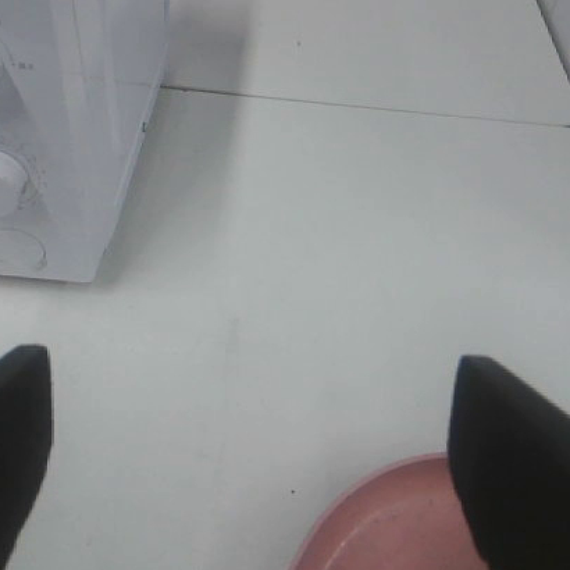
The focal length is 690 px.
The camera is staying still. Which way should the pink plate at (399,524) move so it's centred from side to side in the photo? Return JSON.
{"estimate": "left"}
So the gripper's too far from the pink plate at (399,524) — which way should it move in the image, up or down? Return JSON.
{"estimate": "down"}
